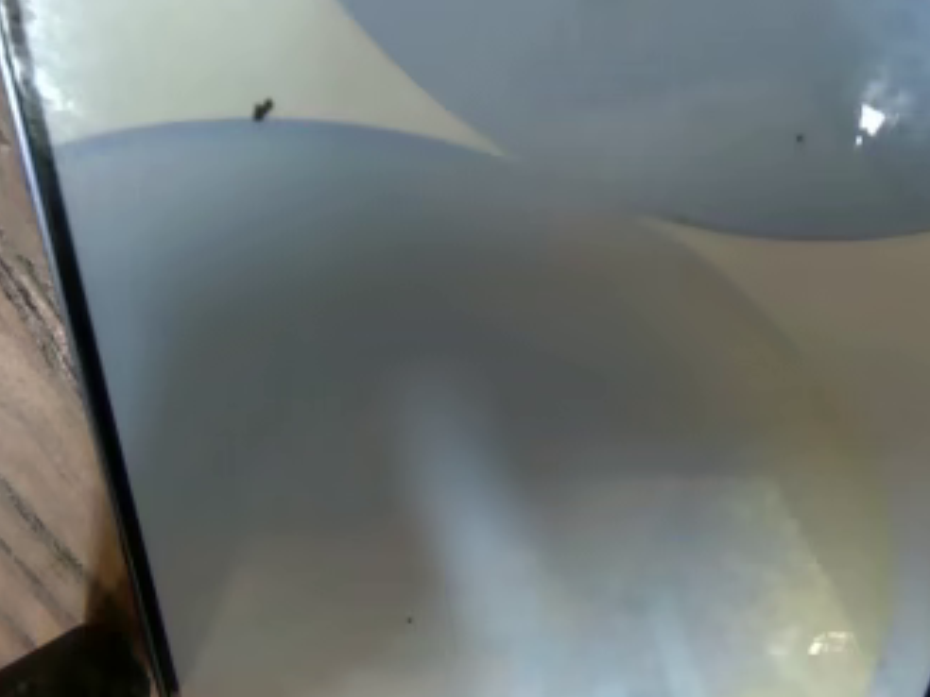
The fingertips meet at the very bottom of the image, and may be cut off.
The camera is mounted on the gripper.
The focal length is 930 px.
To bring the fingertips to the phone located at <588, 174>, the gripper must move 4 mm to the right, 55 mm up and 8 mm back.
